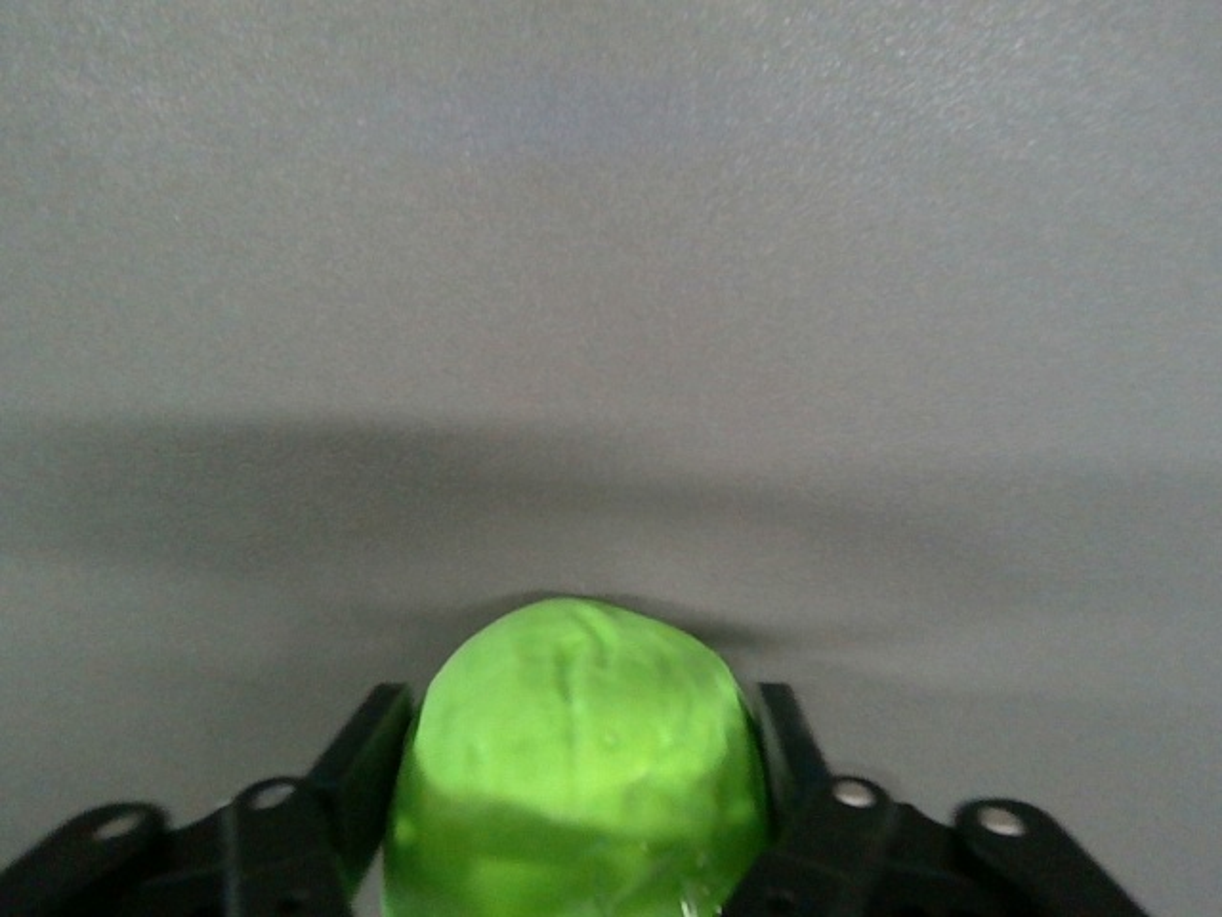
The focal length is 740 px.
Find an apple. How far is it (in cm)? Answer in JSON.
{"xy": [573, 755], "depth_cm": 11.8}
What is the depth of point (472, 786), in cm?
11.7
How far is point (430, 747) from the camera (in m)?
0.126
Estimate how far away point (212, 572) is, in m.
0.164
